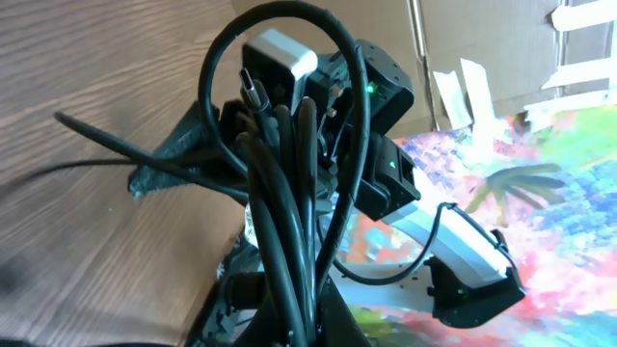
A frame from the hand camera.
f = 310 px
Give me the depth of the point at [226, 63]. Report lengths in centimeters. Roughly 72.9 cm.
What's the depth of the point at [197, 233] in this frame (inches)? It's roughly 21.2 in from the lens.
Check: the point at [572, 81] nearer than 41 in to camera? yes
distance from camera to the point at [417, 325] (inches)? Approximately 56.6 in.
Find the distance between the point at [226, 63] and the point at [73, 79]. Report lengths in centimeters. Close to 38.7 cm.
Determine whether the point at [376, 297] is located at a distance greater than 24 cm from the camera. yes
